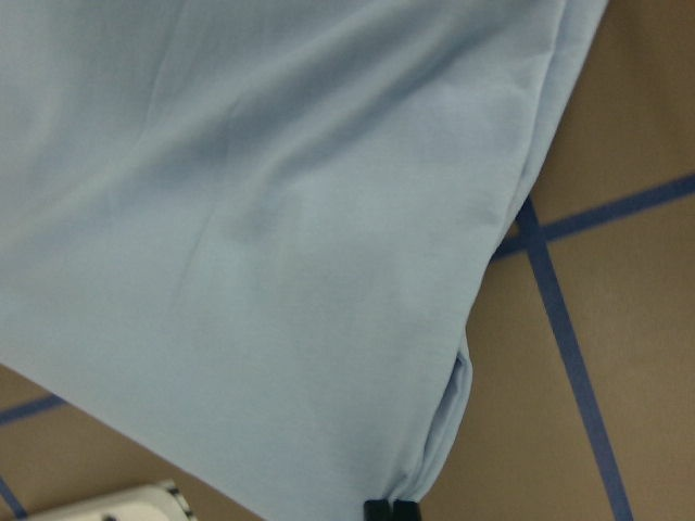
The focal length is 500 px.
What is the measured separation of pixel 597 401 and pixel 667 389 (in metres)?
0.034

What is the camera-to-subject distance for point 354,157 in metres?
0.229

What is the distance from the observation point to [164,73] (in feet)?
0.809

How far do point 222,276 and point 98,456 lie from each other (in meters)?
0.172

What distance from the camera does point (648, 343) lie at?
253 millimetres

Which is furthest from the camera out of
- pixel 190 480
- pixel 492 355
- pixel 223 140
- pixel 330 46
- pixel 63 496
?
pixel 63 496

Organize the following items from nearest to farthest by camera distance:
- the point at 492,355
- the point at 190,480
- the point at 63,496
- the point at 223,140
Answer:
the point at 223,140 → the point at 492,355 → the point at 190,480 → the point at 63,496

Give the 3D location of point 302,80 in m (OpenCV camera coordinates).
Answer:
(-0.021, -0.082, 0.231)

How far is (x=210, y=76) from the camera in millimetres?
242

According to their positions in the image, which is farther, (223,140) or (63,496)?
(63,496)

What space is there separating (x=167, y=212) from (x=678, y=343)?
26.5 centimetres

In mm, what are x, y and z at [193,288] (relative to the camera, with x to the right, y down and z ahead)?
(-78, 15, 251)

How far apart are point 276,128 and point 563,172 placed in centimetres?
13.6

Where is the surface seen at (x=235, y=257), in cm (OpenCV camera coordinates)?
(-5.6, -0.1, 24.5)

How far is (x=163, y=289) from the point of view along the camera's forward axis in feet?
0.838

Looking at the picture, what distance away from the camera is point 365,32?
0.719 feet

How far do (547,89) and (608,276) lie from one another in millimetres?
96

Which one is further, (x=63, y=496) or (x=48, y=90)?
(x=63, y=496)

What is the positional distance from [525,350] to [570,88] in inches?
5.13

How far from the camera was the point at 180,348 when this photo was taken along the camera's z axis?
0.257 meters

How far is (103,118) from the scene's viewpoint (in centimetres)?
25.7

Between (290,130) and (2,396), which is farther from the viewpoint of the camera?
(2,396)

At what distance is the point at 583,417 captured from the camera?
269 millimetres
